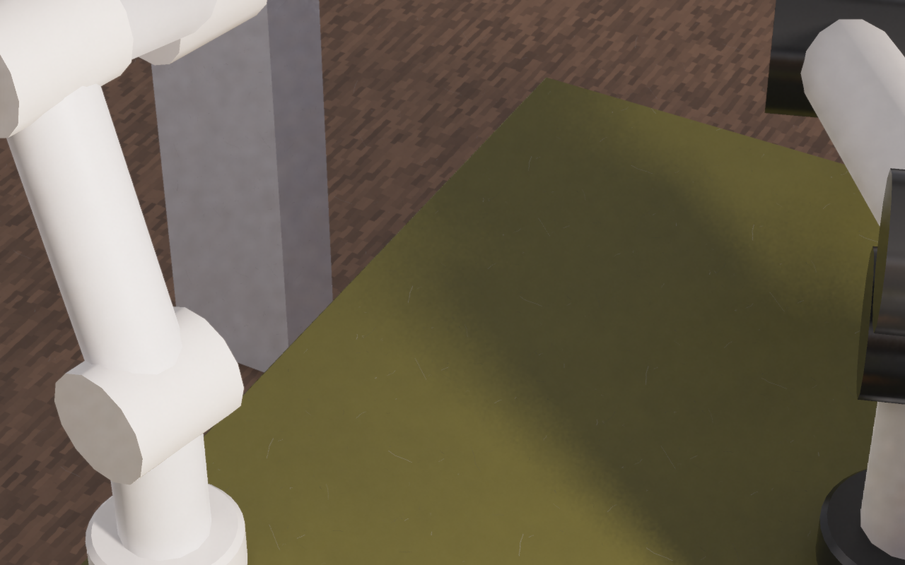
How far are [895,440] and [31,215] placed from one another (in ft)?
6.09

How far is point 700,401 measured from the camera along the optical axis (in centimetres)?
150.0

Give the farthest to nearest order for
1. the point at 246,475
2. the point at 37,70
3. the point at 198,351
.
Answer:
the point at 246,475 > the point at 198,351 > the point at 37,70

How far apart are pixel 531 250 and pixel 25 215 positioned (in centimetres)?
145.0

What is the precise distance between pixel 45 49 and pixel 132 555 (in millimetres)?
341

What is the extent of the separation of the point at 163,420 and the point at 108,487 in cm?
130.4

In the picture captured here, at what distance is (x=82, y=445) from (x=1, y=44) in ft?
0.87

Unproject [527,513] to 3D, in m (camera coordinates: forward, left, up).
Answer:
(1.415, -0.048, -0.148)

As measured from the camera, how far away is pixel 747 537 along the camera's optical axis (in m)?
1.40

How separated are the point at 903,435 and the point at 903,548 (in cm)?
8.7

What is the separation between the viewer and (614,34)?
3.30m

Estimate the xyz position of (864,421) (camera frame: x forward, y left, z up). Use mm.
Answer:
(1484, -277, -94)

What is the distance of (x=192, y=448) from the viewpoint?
1296 millimetres

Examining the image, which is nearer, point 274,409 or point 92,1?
point 92,1

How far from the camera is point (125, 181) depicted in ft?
4.01

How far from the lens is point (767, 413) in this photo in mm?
1490

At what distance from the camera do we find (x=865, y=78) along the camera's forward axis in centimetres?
136.8

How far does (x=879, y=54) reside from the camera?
4.603 ft

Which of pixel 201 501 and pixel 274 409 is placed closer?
pixel 201 501

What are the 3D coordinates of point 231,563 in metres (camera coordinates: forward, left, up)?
(1.341, 0.135, -0.172)

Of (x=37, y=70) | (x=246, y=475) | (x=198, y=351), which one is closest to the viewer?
(x=37, y=70)

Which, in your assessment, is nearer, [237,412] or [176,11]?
[176,11]

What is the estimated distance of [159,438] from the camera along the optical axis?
1.25 m
